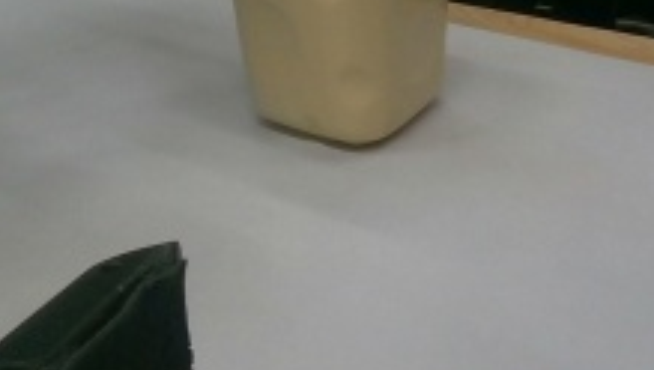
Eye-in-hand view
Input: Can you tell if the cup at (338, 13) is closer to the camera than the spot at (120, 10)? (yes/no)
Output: yes
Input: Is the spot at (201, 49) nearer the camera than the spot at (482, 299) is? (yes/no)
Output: no
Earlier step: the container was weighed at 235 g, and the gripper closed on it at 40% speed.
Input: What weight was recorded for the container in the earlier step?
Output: 235 g
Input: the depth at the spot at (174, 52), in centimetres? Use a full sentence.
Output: The camera sees the spot at (174, 52) at a depth of 44.3 cm.
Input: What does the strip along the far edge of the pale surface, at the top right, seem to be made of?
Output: It seems to be made of light-coloured wood.
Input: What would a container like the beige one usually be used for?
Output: Holding liquids or other contents
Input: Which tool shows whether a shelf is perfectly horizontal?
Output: A spirit level
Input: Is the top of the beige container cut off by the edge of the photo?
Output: Yes, it is.
